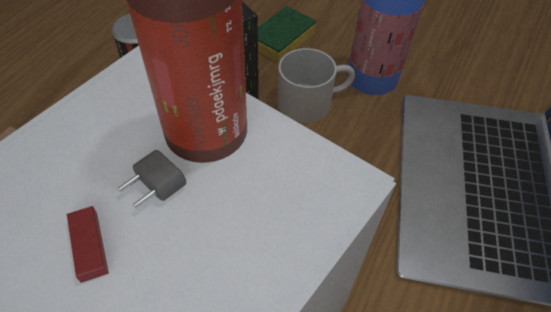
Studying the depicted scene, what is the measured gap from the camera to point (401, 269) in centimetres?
57.0

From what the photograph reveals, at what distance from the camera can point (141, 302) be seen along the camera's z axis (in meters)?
0.283

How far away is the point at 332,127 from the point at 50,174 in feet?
1.538

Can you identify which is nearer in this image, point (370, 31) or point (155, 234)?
point (155, 234)

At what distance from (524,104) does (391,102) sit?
0.707ft

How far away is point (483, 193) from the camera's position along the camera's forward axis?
25.23 inches

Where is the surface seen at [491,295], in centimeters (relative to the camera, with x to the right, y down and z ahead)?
(26.0, 16.8, 55.7)

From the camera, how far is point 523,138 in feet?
2.304

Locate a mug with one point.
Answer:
[308,74]

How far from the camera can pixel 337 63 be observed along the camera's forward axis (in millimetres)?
817

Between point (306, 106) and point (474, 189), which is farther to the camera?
point (306, 106)

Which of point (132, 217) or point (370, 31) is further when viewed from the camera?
point (370, 31)

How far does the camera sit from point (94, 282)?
0.951ft

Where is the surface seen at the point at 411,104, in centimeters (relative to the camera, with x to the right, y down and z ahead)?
(21.8, -8.2, 74.2)

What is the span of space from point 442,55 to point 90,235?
721mm

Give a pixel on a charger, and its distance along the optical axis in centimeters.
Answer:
(156,177), 32.0 centimeters

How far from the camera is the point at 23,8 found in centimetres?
90.0

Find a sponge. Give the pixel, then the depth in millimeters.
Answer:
[284, 33], 818 millimeters

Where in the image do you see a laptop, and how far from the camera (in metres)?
(520,194), 0.643 metres

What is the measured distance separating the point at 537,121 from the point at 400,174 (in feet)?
0.817

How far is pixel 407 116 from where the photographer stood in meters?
0.727
